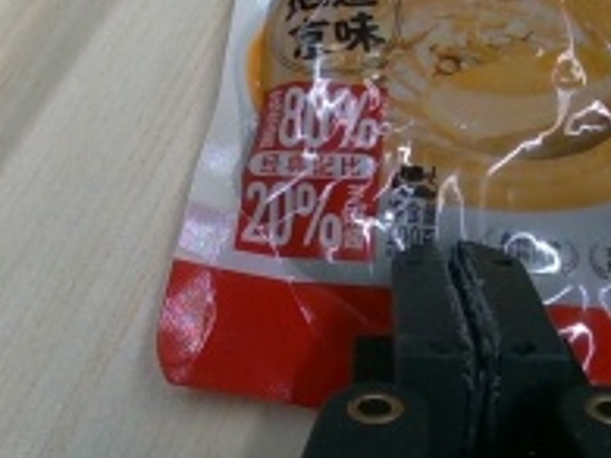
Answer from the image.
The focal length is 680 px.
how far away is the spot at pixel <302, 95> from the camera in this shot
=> 0.117 metres.
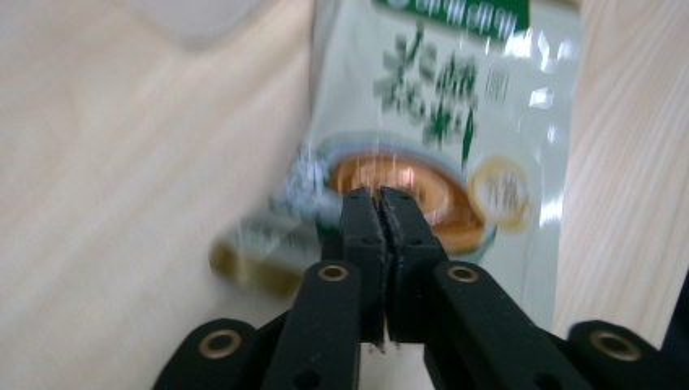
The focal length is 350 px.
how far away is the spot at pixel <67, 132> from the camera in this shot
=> 0.145 metres.
